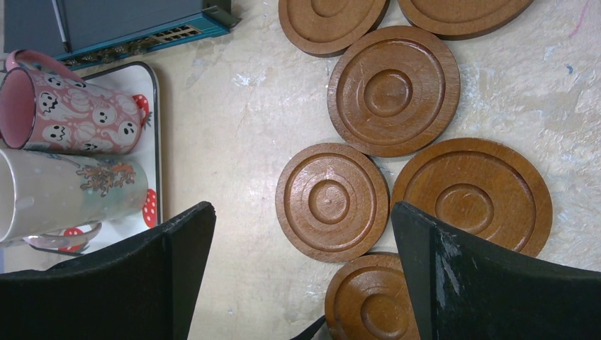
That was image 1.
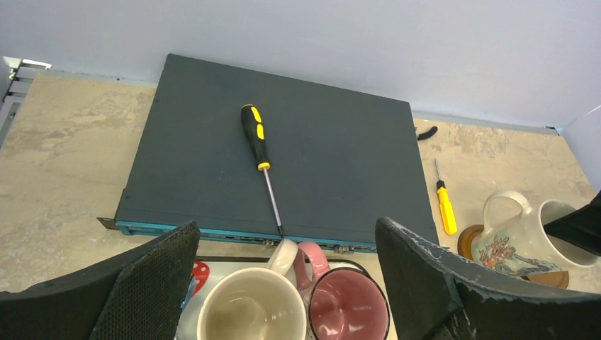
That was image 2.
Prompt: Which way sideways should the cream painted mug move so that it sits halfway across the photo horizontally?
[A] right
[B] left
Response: [B] left

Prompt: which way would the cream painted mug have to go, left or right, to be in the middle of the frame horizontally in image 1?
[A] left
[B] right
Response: [B] right

